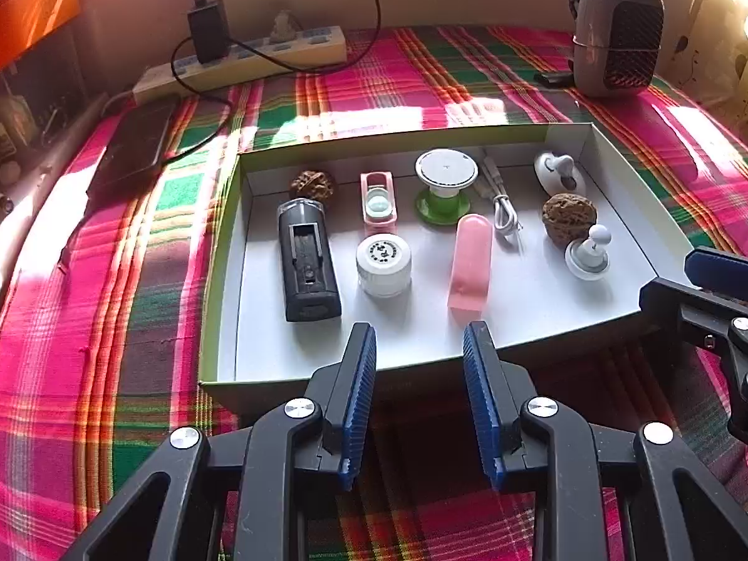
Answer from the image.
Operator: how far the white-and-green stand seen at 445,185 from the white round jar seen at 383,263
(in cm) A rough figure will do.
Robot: roughly 5cm
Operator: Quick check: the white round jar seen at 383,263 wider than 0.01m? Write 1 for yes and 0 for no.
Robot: 1
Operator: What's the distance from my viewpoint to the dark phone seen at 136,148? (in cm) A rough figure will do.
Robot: roughly 27cm
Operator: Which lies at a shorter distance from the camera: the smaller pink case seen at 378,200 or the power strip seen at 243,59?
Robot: the smaller pink case
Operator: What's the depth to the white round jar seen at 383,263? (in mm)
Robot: roughly 181mm
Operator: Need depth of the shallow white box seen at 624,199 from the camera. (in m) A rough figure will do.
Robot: roughly 0.23m
